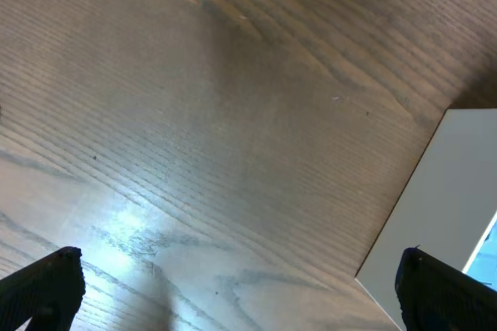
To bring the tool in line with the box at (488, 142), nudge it right.
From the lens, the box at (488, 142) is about 24.7 centimetres away.
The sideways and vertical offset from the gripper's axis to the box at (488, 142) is 19.3 centimetres to the right and 3.2 centimetres down.
